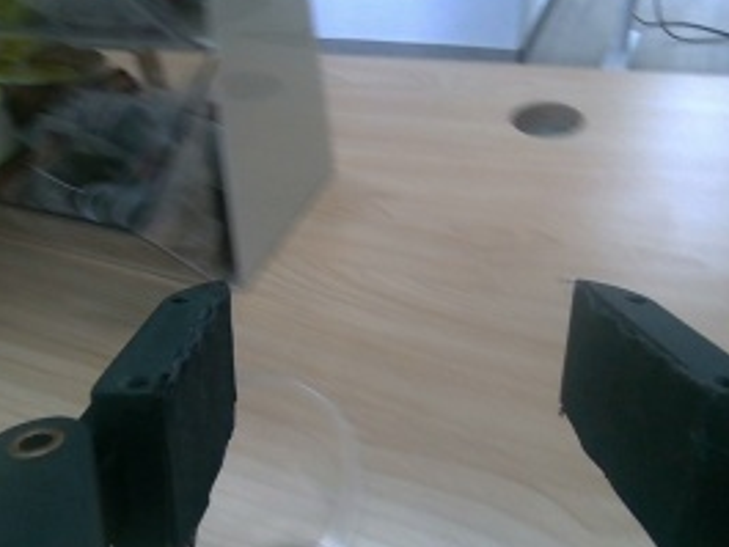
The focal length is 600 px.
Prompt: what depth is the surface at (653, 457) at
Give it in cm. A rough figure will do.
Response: 8 cm.

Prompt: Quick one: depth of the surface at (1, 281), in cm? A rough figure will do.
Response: 36 cm.

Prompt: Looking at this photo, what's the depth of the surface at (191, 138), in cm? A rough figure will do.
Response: 27 cm.

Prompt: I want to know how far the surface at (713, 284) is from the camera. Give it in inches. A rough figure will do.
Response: 12 in.

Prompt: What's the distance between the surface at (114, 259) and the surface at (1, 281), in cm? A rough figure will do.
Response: 7 cm.

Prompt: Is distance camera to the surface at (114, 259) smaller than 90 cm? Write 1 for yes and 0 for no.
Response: 1

